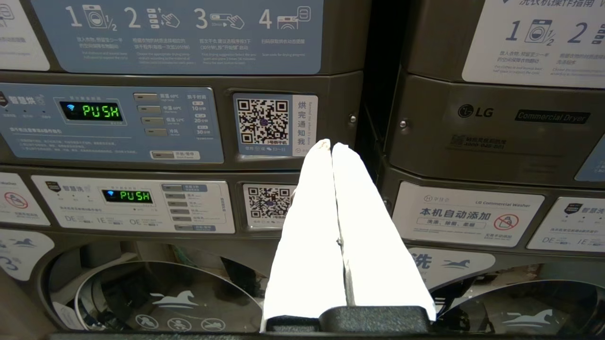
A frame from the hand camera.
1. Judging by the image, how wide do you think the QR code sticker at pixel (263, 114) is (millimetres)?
62 millimetres
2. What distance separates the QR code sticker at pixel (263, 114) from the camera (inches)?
14.8 inches
